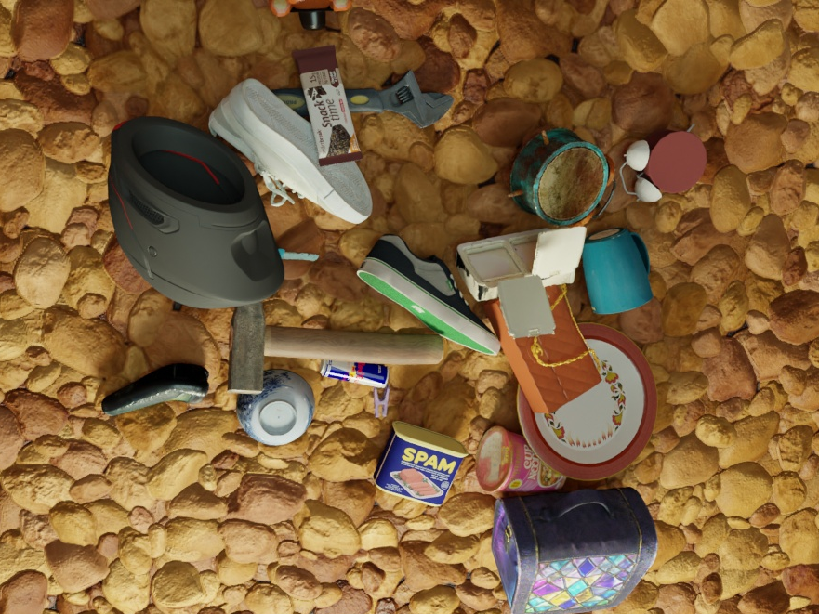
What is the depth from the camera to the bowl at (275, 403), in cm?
119.6
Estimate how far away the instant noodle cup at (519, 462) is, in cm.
125.5
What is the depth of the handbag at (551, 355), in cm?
119.0
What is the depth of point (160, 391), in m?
1.139
